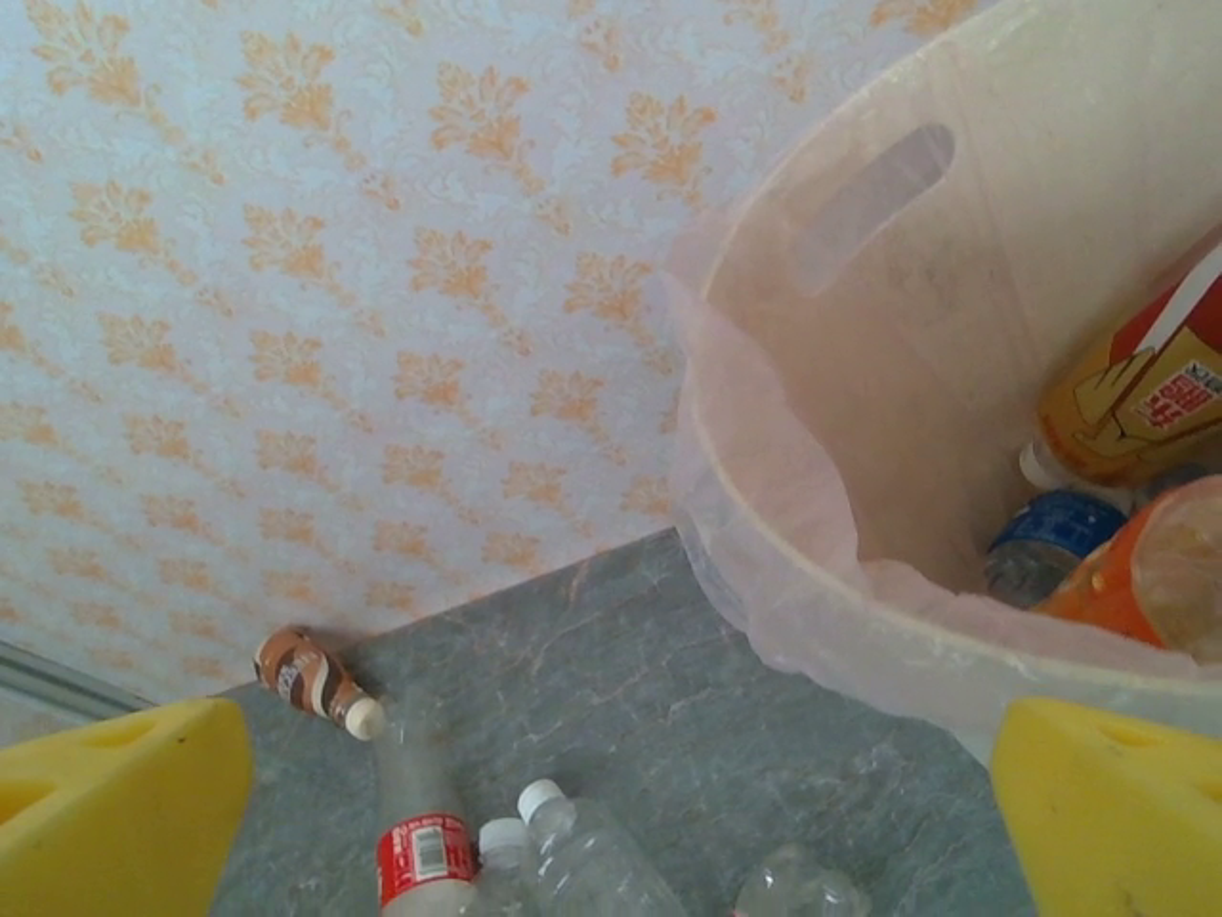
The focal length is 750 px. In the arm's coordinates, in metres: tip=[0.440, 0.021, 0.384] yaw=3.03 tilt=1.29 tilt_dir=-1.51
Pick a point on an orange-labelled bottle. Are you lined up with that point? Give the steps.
Orange-labelled bottle: pixel (1146, 392)
Where the gripper would land if it went straight down: below the image
Error right in the image ≈ 0.129 m
Error up in the image ≈ 0.188 m
Image right, in the arm's axes = (cos(yaw), sin(yaw)) = (cos(3.03), sin(3.03)) = (-0.994, 0.111)
Image up, in the arm's axes = (-sin(yaw), cos(yaw)) = (-0.111, -0.994)
Move = error right * image right + error up * image up = 0.129 * (-0.994, 0.111) + 0.188 * (-0.111, -0.994) = (-0.149, -0.173) m
New position = tip + move = (0.440, 0.021) + (-0.149, -0.173) = (0.291, -0.152) m
Distance to move = sqrt((-0.149)^2 + (-0.173)^2) = 0.228 m
Lined up (within 0.02 m)? 0.228 >= 0.02, so no
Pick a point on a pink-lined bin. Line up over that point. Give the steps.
Pink-lined bin: pixel (821, 554)
Where the gripper would land if it went straight down: below the image
Error right in the image ≈ 0.015 m
Error up in the image ≈ 0.063 m
Image right, in the arm's axes = (cos(yaw), sin(yaw)) = (cos(3.03), sin(3.03)) = (-0.994, 0.111)
Image up, in the arm's axes = (-sin(yaw), cos(yaw)) = (-0.111, -0.994)
Move = error right * image right + error up * image up = 0.015 * (-0.994, 0.111) + 0.063 * (-0.111, -0.994) = (-0.022, -0.061) m
New position = tip + move = (0.440, 0.021) + (-0.022, -0.061) = (0.418, -0.040) m
Distance to move = sqrt((-0.022)^2 + (-0.061)^2) = 0.065 m
Already lined up (within 0.02 m)? 0.065 >= 0.02, so no
